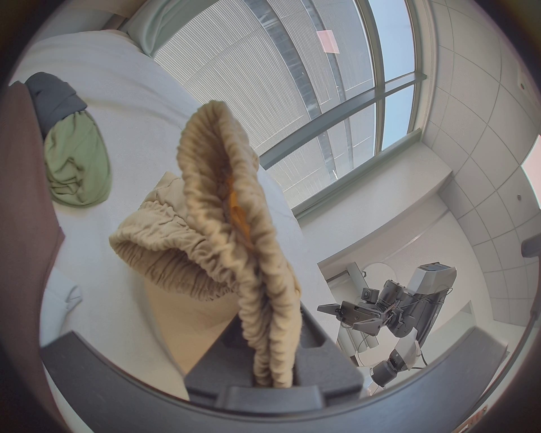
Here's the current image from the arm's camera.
range to the spot at x=362, y=279: 1.95 meters.
3D dist the spot at x=362, y=279 to the spot at x=331, y=282: 0.54 meters.
the spot at x=296, y=224 distance from lens: 1.25 meters.
straight-line distance the spot at x=170, y=109 to the spot at x=296, y=224: 1.14 meters.
